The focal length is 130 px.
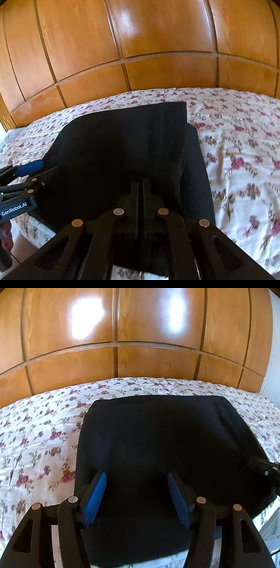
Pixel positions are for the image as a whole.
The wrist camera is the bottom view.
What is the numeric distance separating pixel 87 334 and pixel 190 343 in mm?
428

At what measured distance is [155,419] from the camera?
0.628 ft

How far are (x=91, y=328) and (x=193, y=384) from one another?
0.459m

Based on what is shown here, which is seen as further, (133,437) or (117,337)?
(117,337)

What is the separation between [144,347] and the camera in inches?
18.22

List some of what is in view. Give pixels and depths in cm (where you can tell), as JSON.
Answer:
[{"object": "floral bedspread", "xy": [21, 443]}, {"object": "wooden wardrobe", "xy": [118, 359], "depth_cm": 47.1}]

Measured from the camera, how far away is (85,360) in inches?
17.37

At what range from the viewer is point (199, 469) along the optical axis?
0.143 meters

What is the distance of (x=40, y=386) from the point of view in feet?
1.441

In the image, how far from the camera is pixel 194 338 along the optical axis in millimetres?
460

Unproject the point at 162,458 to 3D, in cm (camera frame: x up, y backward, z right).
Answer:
(-3.4, -14.8, 2.6)

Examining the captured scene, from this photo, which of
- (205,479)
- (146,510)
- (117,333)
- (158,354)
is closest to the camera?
(146,510)

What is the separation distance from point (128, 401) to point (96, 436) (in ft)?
0.286

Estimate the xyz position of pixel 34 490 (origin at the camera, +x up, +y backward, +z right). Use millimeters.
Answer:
(-93, -140, -164)

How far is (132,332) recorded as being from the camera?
0.414m

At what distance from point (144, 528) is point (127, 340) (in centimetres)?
54.8

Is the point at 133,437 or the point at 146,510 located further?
the point at 133,437

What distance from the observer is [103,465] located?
13.9cm
